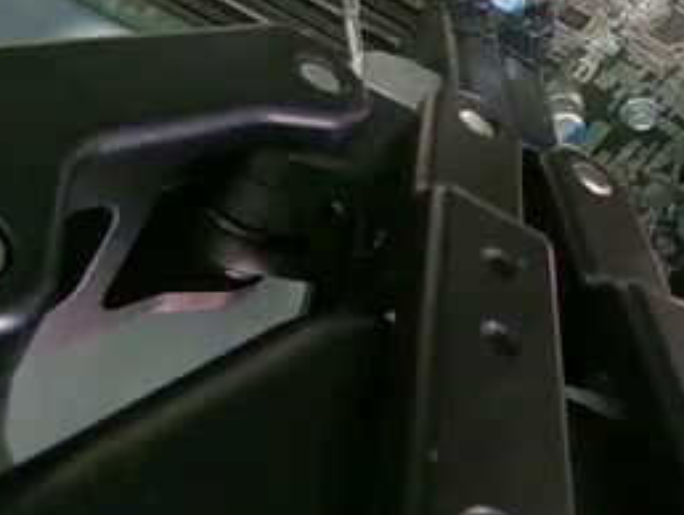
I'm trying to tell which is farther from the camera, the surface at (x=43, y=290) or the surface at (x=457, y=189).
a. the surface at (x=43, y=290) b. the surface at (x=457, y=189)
b
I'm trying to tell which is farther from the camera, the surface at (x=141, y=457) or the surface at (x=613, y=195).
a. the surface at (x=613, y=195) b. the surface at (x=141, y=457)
a
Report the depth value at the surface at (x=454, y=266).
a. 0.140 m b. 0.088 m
b
